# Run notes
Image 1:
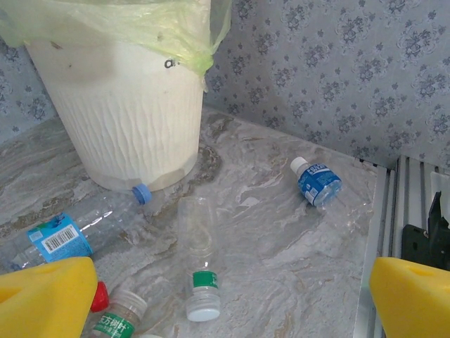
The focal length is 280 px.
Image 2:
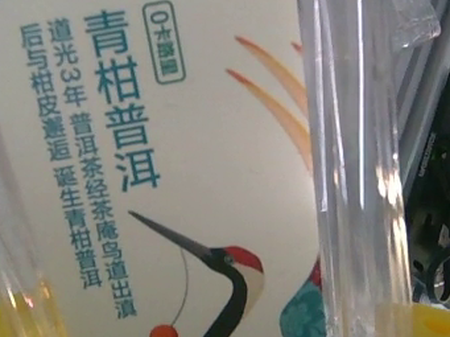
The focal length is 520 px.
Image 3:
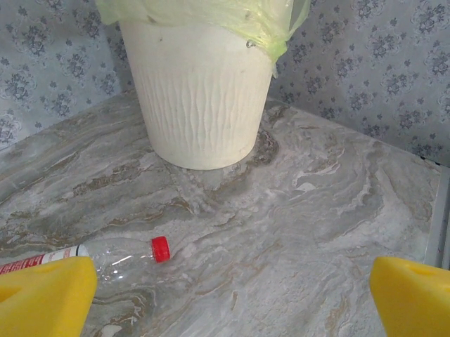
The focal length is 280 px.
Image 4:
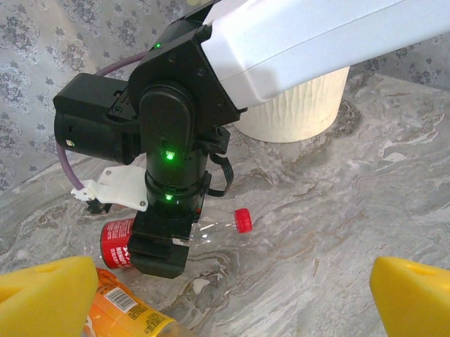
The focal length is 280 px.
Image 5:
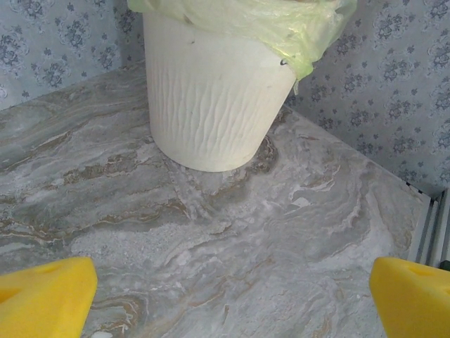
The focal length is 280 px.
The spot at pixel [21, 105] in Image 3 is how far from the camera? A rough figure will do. 509 mm.
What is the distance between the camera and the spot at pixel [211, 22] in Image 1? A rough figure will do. 407 mm.
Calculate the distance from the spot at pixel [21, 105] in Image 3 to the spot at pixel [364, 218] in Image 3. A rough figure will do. 642 mm.
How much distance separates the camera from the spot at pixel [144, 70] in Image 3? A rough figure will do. 385 mm.
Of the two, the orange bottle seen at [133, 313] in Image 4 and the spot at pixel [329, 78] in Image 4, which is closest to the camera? The orange bottle seen at [133, 313] in Image 4.
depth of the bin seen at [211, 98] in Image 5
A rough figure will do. 359 mm.
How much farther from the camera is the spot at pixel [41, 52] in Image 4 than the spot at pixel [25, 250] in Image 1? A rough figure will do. 139 mm.
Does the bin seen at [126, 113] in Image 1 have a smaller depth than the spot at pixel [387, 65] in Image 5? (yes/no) Yes.
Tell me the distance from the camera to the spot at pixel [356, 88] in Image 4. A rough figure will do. 588 mm.
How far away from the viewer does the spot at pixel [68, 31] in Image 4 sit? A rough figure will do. 475 mm.
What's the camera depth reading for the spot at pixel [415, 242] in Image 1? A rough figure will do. 440 mm.
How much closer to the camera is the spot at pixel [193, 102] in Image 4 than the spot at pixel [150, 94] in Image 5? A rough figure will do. 260 mm.
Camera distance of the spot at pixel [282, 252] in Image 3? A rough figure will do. 398 mm.
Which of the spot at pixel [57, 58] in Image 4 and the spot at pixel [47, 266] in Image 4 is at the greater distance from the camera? The spot at pixel [57, 58] in Image 4.
